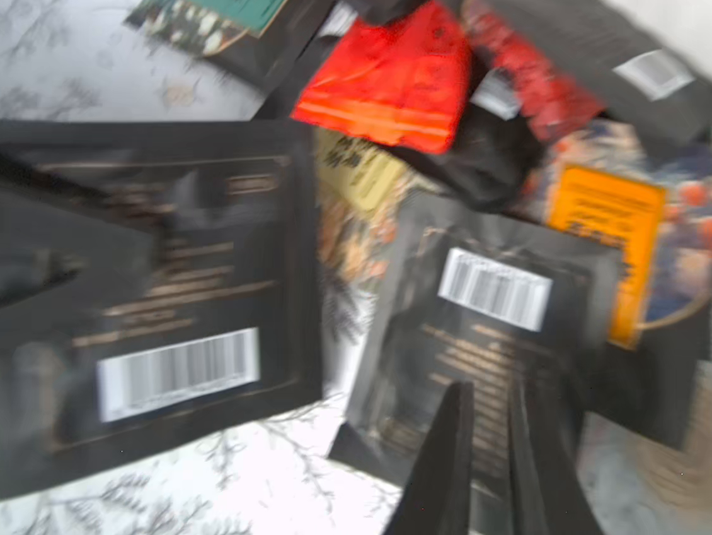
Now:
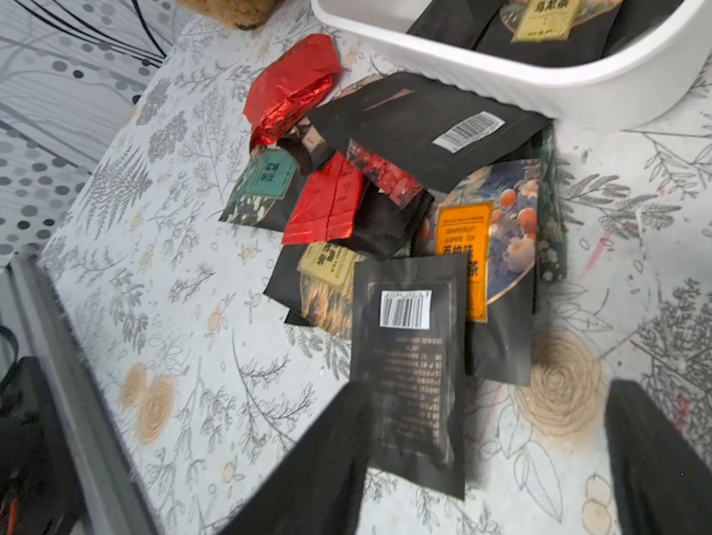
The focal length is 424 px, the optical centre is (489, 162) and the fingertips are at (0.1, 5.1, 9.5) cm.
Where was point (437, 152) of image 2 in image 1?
[620, 86]
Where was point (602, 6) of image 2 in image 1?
out of view
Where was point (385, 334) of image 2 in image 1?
[449, 311]
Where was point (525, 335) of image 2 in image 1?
[685, 384]
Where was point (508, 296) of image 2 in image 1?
[673, 326]
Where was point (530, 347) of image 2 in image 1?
[686, 400]
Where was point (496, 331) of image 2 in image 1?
[648, 368]
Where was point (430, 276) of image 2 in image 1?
[550, 257]
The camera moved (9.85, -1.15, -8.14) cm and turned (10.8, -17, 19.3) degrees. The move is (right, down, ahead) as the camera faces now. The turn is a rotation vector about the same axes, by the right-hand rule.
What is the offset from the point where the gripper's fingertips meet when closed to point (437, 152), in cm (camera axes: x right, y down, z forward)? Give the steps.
Match in image 1: (620, 86)
Lens distortion: small
Without the rotation = (620, 86) rotated by (-10.8, 17, -19.3) degrees = (744, 95)
Parallax in x = 744 - 437 = 307 px
Pixels from centre = 744 - 489 = 255 px
Depth = (focal length * move right - pixels from centre * move ahead) / parallax = (424 * 9.85 - 255 * (-8.14)) / 307 = (4176.4 - (-2075.7)) / 307 = 6252.1 / 307 = 20.4 cm
Right of the camera = (x - centre x) * depth / focal length = (437 - 489) * 20.4 / 424 = -2.5 cm
Down from the camera = (y - centre y) * depth / focal length = (152 - 162) * 20.4 / 424 = -0.5 cm
Offset = (right, down, depth) - fingertips = (-2.5, -0.5, 20.4) - (0.1, 5.1, 9.5) = (-2.6, -5.6, 10.9) cm
Between the fingers? no
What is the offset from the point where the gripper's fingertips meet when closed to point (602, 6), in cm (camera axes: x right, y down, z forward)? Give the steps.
Match in image 1: out of view, so can't triangulate
Depth by eye ≈ 20.9 cm
Right of the camera ≈ 5.6 cm
Down from the camera ≈ -7.1 cm
Offset = (right, down, depth) - fingertips = (5.6, -7.1, 20.9) - (0.1, 5.1, 9.5) = (5.5, -12.2, 11.4) cm
Between the fingers? no
